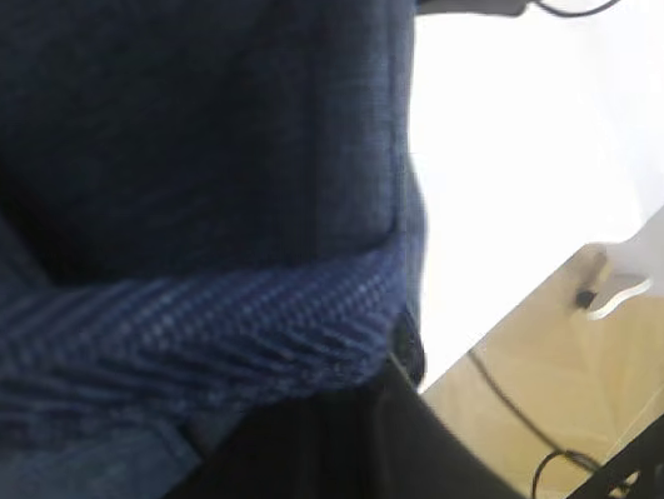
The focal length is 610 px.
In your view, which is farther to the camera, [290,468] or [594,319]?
[594,319]

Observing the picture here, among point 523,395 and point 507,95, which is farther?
point 523,395

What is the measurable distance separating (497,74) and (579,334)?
1383 millimetres

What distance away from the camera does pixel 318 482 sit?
7.3 cm

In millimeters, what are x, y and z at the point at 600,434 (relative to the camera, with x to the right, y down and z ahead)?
(708, 486, 1677)

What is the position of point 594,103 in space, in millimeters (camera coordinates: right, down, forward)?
(206, -115, 483)

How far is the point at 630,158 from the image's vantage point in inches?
19.97

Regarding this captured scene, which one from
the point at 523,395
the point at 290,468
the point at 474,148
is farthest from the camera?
the point at 523,395

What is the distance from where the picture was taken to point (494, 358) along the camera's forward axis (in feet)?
4.878

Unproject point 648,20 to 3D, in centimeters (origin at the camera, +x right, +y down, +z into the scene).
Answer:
(27.1, -19.6, 52.3)

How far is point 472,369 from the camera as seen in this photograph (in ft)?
4.739

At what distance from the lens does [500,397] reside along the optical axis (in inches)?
58.73

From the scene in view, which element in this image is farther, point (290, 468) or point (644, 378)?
point (644, 378)

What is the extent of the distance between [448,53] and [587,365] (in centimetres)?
146.4

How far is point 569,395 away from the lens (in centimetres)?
162.2

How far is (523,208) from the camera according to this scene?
439mm

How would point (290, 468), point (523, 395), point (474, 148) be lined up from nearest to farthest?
point (290, 468) < point (474, 148) < point (523, 395)

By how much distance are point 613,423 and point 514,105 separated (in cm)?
152.7

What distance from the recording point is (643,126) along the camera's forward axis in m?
0.518

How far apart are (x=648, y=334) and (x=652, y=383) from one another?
0.138 metres

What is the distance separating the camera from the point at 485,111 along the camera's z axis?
419 millimetres

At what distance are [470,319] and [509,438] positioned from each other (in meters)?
1.207

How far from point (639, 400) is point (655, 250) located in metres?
0.470
